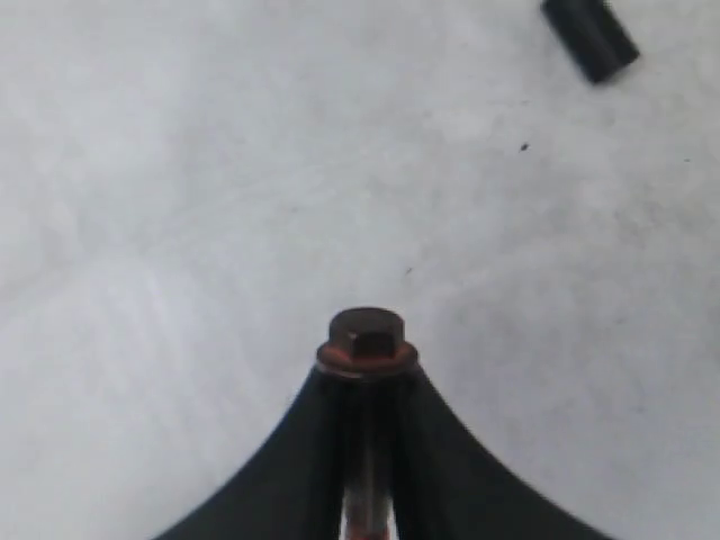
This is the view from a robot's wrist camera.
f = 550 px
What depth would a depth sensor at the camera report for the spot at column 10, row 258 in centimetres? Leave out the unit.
20.9

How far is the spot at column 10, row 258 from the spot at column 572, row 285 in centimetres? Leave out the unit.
21.8

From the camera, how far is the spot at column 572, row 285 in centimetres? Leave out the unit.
22.8

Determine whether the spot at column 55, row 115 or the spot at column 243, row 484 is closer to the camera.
spot at column 243, row 484

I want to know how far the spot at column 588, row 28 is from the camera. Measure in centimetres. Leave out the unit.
22.9

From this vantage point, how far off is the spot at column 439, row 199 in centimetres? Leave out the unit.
22.6

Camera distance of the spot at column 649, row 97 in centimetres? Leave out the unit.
23.4

